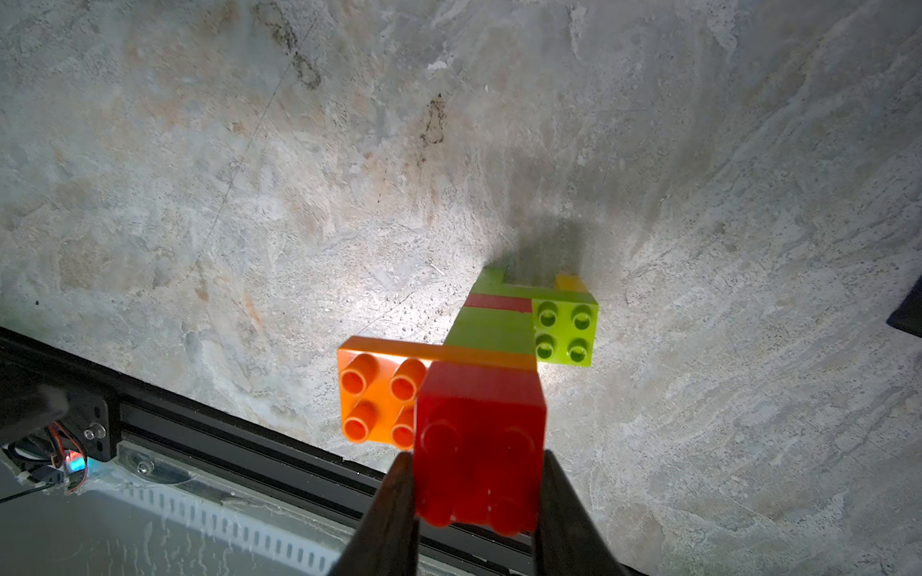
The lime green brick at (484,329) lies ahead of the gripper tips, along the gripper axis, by 5.0 cm.
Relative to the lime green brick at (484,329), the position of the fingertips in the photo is lower.
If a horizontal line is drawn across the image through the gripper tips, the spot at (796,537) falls below it.
